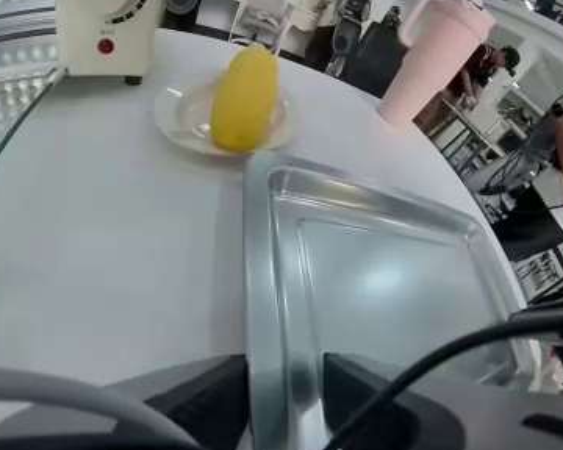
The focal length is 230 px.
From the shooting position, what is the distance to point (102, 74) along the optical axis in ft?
0.471

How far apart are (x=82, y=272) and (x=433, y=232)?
11.46 inches

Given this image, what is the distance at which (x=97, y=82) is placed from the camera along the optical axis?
0.170 m

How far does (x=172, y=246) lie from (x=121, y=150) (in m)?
0.081

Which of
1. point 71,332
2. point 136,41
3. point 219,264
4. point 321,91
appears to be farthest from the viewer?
point 321,91

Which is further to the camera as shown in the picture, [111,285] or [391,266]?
[391,266]

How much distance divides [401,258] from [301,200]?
98 millimetres

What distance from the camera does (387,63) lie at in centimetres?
150.3

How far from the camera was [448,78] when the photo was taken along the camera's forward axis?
318mm

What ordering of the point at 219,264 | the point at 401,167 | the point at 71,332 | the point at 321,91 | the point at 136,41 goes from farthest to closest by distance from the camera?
the point at 321,91 → the point at 401,167 → the point at 136,41 → the point at 219,264 → the point at 71,332

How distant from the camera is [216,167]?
15.6 centimetres

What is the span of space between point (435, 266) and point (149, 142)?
0.856 ft

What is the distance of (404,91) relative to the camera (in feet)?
1.186

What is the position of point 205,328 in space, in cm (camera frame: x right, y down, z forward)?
(-3.3, 4.6, 9.5)

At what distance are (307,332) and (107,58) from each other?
0.802 feet

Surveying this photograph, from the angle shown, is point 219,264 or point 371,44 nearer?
point 219,264

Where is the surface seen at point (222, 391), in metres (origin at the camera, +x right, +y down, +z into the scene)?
(-0.022, 0.062, 0.074)

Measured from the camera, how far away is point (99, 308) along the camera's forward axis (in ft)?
0.267

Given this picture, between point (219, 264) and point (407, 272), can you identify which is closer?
point (219, 264)

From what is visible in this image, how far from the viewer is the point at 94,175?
0.379 feet

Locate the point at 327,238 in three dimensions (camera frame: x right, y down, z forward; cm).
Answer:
(3.3, 0.9, 16.5)

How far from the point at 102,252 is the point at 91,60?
0.517 feet

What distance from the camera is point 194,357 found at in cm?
8.6
